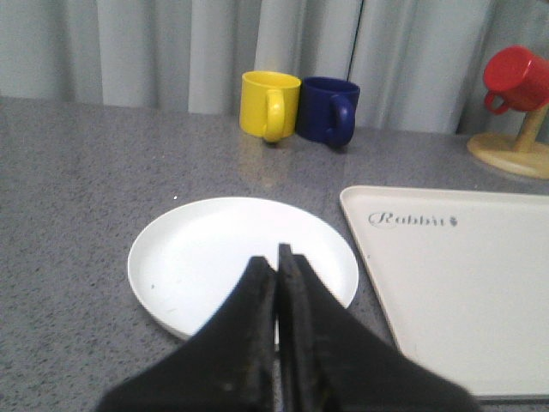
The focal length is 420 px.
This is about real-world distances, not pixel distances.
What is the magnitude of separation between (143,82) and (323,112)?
29.9 cm

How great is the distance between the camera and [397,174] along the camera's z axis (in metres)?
0.558

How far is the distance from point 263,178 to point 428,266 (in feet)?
0.706

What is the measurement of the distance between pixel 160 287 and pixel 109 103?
456 mm

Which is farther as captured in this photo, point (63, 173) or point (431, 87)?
point (431, 87)

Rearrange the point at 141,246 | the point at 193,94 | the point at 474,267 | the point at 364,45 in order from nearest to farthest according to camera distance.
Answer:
the point at 141,246 < the point at 474,267 < the point at 364,45 < the point at 193,94

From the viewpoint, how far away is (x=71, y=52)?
0.673 metres

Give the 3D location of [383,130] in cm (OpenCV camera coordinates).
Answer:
(18.1, -9.4, 70.8)

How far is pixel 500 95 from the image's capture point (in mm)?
564

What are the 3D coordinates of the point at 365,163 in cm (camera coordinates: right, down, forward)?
(12.5, -3.2, 58.2)

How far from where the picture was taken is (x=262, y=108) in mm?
601

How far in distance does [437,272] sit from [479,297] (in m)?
0.039

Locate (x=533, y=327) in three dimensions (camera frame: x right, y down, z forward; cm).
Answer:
(20.1, 11.0, 33.0)

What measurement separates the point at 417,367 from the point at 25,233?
39.1 centimetres

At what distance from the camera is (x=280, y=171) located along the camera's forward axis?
0.532m

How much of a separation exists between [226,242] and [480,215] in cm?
29.3

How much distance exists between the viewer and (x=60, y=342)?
0.911ft

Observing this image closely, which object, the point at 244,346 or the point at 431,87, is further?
the point at 431,87

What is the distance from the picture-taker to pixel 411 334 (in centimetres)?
31.3

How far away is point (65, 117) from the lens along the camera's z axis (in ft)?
2.029

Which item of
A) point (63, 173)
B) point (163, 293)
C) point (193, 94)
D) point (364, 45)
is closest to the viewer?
point (163, 293)

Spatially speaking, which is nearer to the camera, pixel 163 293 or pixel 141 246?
pixel 163 293

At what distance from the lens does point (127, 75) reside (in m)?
0.669
